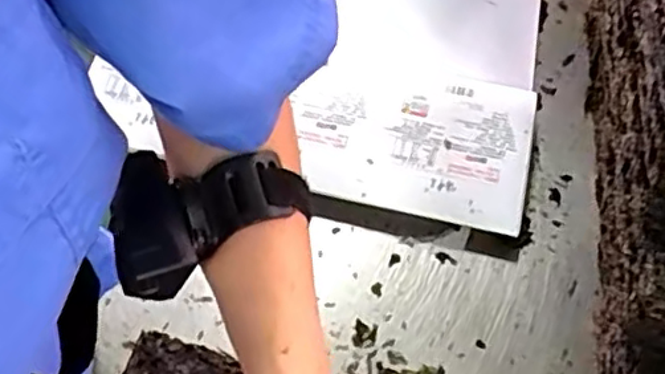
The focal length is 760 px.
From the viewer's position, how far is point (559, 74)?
2.823 ft

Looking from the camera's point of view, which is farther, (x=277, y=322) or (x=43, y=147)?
(x=277, y=322)

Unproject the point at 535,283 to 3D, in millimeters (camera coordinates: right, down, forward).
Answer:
(198, 92, 747)

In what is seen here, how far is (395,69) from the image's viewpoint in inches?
32.21

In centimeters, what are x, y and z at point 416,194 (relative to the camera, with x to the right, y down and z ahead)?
(8.3, 0.6, 75.4)

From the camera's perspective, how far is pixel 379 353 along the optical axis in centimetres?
71.0

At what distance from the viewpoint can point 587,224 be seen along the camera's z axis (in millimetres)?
768

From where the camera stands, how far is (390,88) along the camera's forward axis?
2.604ft

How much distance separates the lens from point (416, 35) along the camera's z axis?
87.2 centimetres

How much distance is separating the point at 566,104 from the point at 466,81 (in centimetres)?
12.7

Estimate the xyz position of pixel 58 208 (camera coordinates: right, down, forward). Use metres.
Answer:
(-0.100, 0.008, 0.283)

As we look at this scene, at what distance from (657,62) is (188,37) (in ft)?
1.465

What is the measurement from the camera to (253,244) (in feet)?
1.201

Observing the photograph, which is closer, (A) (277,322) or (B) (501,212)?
(A) (277,322)

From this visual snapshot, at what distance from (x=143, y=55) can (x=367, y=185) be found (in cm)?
48.9

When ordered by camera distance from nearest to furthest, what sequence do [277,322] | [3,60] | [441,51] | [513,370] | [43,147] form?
[3,60], [43,147], [277,322], [513,370], [441,51]

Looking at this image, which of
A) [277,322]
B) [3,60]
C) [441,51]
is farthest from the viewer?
[441,51]

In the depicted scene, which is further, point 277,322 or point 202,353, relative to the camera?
point 202,353

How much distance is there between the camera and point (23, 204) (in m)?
0.250

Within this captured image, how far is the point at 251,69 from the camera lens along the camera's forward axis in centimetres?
32.9

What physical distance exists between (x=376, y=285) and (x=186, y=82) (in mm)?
470

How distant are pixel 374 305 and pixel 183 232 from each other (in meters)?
0.396

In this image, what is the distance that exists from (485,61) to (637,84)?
248 mm
